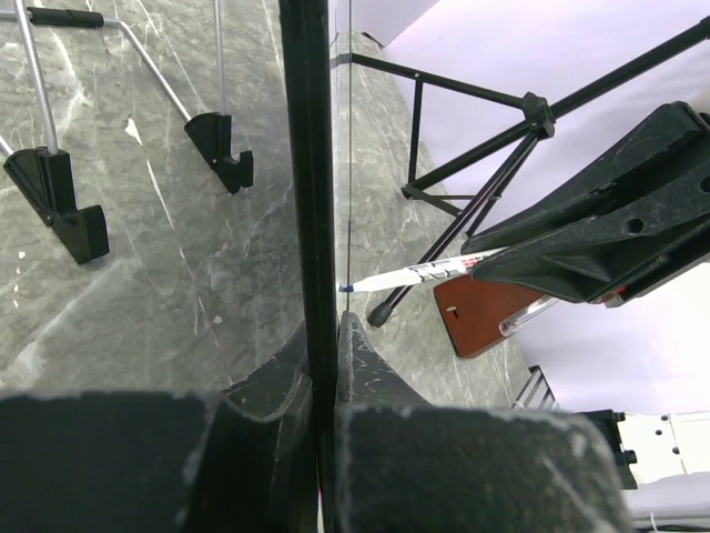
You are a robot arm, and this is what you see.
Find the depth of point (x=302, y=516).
3.0 in
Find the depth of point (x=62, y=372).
9.4 in
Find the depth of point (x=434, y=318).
23.1 in
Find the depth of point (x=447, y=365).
22.2 in
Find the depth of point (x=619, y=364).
29.4 in
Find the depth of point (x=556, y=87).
28.8 in
